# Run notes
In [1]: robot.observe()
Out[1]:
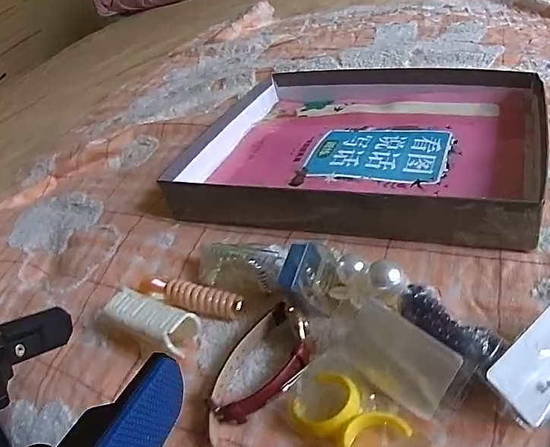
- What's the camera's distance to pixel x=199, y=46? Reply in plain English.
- I'd estimate 31.7 inches.
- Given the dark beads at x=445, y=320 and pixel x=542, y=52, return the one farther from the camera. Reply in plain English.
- I'd go with pixel x=542, y=52.
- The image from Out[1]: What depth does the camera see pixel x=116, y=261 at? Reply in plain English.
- It's roughly 15.2 inches from the lens.
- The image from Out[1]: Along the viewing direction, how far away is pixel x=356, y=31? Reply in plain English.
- Maybe 28.2 inches.
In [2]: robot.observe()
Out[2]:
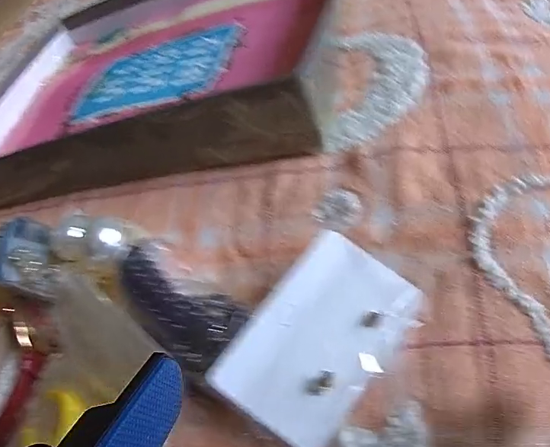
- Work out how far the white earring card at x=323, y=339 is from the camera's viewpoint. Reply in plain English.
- It's about 5.4 inches away.
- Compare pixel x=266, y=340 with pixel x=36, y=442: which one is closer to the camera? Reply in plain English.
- Pixel x=266, y=340 is closer to the camera.
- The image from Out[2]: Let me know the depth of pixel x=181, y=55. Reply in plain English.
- It's about 12.2 inches away.
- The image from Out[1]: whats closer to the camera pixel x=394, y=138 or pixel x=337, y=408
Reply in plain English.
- Pixel x=337, y=408, by the look of it.
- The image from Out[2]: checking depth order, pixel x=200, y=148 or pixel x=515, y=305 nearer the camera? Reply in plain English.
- Pixel x=515, y=305 is closer to the camera.
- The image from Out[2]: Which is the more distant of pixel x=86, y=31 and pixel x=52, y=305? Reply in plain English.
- Looks like pixel x=86, y=31.
